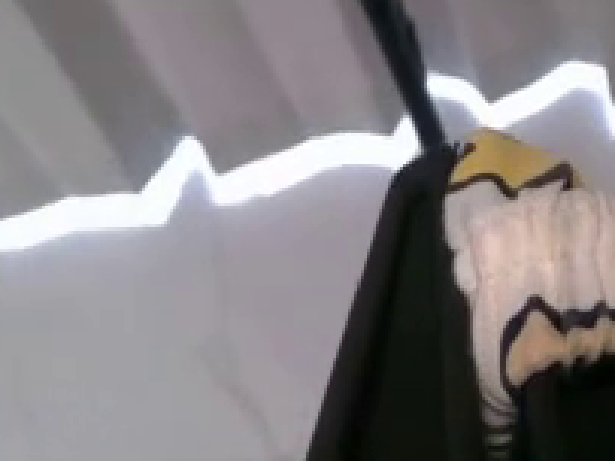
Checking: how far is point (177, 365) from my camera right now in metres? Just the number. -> 1.35
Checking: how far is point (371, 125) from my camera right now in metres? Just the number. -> 1.41
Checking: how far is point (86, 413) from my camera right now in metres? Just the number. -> 1.35
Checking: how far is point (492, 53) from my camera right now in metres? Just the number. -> 1.30
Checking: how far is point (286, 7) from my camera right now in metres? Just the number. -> 1.26
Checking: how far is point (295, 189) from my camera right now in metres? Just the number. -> 1.45
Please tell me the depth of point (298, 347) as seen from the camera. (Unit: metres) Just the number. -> 1.30
